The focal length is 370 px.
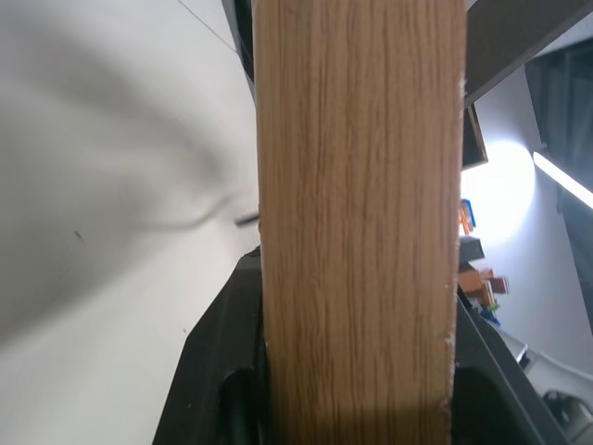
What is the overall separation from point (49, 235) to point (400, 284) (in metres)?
0.177

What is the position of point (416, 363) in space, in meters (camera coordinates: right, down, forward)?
(0.018, 0.021, 0.055)

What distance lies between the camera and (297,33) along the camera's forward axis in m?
0.054

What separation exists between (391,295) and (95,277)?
0.602 feet

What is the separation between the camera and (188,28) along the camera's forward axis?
0.455m

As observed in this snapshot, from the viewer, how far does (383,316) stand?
5.5cm

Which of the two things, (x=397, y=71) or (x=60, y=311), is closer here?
(x=397, y=71)

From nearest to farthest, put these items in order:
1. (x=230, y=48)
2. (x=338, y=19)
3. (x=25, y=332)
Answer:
(x=338, y=19)
(x=25, y=332)
(x=230, y=48)

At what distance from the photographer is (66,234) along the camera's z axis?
0.182 meters

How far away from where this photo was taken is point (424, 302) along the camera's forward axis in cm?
5.5

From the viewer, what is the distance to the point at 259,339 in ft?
0.208

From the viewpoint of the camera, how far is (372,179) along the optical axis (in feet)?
0.179

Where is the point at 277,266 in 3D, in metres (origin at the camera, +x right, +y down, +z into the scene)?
(-0.003, 0.007, 0.056)

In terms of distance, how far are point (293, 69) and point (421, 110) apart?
2.0cm

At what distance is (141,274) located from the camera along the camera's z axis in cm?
22.8

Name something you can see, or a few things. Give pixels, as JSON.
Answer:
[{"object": "pale counter", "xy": [102, 184]}]

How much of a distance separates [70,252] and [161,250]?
0.077 m

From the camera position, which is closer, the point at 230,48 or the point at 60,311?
the point at 60,311
